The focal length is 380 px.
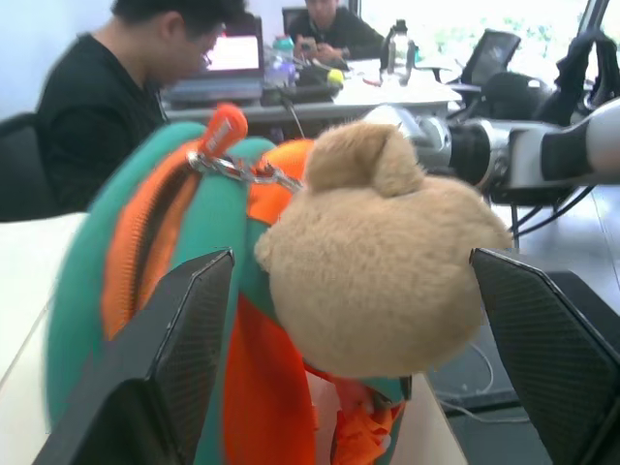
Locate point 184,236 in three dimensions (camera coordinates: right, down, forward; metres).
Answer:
(-0.041, 0.001, 0.126)

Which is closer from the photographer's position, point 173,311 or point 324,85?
point 173,311

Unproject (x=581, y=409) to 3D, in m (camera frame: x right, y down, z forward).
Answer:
(0.046, 0.030, 0.064)

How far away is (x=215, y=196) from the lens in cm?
13.8

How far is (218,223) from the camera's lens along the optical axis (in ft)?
0.436

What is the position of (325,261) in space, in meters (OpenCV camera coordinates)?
(0.005, 0.008, 0.115)

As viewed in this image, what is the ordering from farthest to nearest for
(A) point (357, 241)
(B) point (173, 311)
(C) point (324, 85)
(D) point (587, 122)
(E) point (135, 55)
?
(C) point (324, 85)
(E) point (135, 55)
(D) point (587, 122)
(A) point (357, 241)
(B) point (173, 311)

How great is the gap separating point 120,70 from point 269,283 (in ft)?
2.667

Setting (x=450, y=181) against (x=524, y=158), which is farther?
(x=524, y=158)

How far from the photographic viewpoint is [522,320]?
0.082 m

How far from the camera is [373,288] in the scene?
0.107m

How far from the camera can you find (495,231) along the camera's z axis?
0.375 feet

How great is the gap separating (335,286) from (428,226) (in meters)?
0.032

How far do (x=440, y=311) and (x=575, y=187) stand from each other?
27.5 centimetres

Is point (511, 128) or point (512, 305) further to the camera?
point (511, 128)

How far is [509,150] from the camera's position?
12.62 inches

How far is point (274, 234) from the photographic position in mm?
130

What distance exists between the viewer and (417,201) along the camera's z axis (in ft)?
0.377

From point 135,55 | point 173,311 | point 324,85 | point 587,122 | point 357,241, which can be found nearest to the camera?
point 173,311

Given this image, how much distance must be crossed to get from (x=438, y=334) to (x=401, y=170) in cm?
5.0

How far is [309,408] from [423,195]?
11.6 centimetres

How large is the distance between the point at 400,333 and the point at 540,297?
0.134 ft

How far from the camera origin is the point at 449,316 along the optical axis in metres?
0.105
